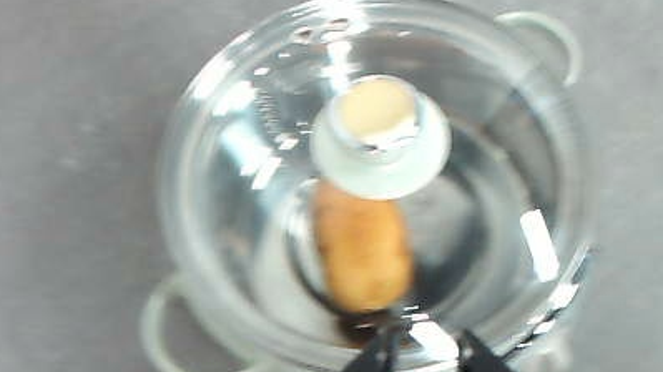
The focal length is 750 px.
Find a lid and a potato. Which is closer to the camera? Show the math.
Lid: pixel (381, 161), depth ≈ 37.2 cm
Potato: pixel (363, 249), depth ≈ 44.0 cm
Depths: 37.2 < 44.0
Answer: lid
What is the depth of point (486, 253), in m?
0.526
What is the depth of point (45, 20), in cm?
64.6
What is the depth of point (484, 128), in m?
0.507
